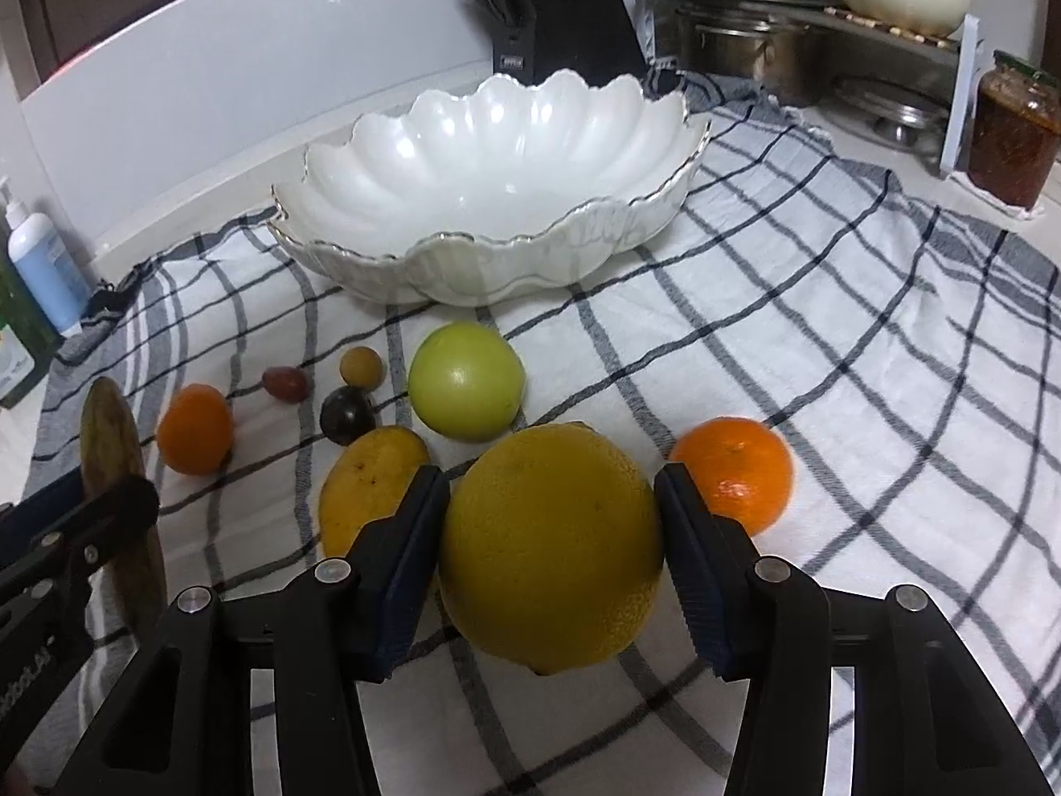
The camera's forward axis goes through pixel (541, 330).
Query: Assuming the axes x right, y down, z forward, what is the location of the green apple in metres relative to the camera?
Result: (-0.033, 0.012, 0.188)
